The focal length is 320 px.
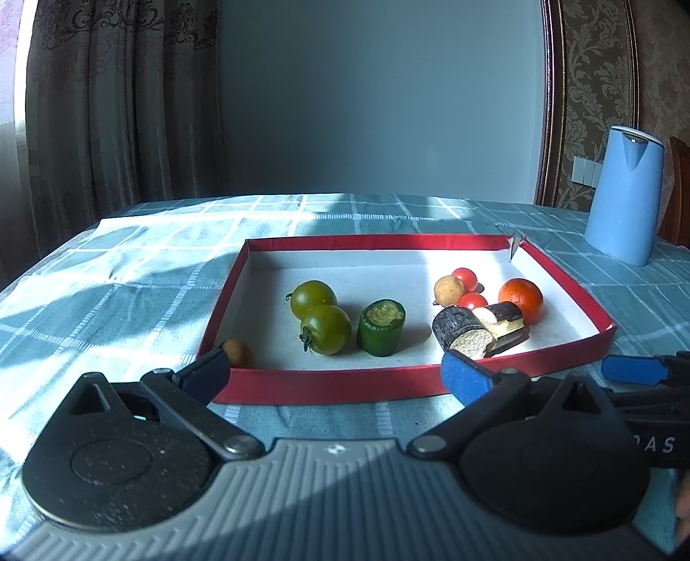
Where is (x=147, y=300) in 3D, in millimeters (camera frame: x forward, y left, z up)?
(275, 185, -26)

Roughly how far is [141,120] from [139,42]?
0.876 ft

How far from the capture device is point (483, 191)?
103.8cm

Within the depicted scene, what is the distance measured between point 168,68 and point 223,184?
1.823 feet

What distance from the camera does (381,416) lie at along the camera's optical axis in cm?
17.7

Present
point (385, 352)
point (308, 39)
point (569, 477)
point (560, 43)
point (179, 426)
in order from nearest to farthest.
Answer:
point (569, 477) < point (179, 426) < point (385, 352) < point (560, 43) < point (308, 39)

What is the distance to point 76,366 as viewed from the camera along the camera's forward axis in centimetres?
18.6

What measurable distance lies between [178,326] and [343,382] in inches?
6.20

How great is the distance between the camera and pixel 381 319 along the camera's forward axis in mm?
216

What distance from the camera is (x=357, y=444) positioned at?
2.37 inches

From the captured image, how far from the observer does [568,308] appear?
0.834 ft

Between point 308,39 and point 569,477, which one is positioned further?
point 308,39

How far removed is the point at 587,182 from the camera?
2.684 feet

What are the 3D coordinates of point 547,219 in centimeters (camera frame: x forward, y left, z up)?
(55.2, -43.2, 11.1)

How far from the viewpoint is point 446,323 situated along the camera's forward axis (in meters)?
0.213

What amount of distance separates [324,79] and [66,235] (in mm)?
988

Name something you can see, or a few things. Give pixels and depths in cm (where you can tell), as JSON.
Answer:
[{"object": "checked teal tablecloth", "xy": [108, 294], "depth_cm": 28.1}, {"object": "red tray", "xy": [327, 390], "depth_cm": 17.3}, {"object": "small brown fruit", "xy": [236, 352]}, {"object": "green pepper chunk", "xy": [382, 327], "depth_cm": 21.0}, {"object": "tan round fruit", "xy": [448, 290], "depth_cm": 26.5}, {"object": "blue kettle", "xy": [625, 194]}]

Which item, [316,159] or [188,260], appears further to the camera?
[316,159]
